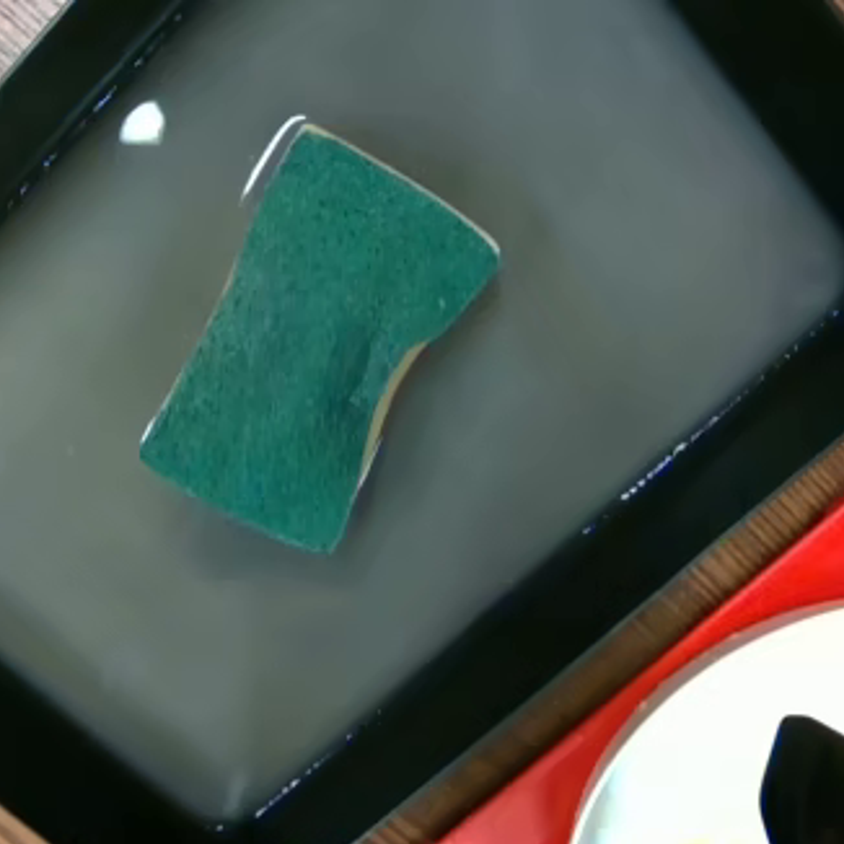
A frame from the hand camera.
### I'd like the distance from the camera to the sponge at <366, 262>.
~192 mm

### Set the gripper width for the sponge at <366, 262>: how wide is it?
~47 mm

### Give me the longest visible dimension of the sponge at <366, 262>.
~88 mm

